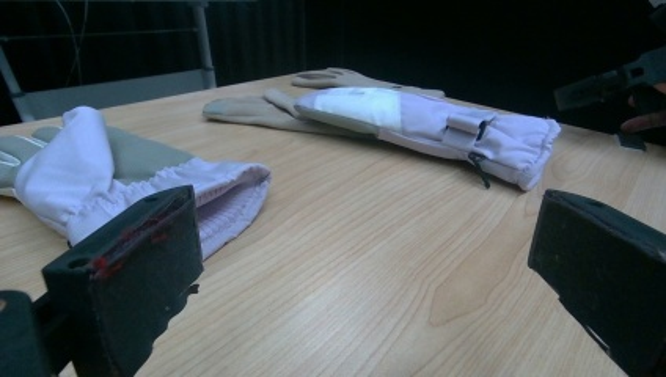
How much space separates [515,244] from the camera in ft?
0.688

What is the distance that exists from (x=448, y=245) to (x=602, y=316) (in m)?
0.141

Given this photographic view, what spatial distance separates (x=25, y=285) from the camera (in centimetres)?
17.4

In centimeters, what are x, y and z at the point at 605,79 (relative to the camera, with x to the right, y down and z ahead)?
(26.2, -10.4, 32.2)

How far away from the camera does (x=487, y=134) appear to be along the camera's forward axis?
0.270 m

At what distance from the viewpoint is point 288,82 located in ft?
1.897

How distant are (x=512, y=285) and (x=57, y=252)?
25.7 cm

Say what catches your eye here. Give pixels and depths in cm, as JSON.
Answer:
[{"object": "tan glove", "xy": [244, 110], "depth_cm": 38.9}]

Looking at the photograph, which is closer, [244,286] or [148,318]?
[148,318]

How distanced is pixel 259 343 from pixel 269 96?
1.034ft

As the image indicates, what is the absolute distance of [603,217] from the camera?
6.9cm

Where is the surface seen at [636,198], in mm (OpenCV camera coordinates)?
(237, 8, 261)

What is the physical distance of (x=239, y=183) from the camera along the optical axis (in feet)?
0.712

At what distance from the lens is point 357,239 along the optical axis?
0.212 metres

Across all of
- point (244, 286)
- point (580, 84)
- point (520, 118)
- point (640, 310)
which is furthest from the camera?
point (580, 84)

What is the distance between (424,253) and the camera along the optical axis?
20.1 cm

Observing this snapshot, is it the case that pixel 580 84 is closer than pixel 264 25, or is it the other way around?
pixel 580 84

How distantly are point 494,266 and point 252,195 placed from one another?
0.509 ft
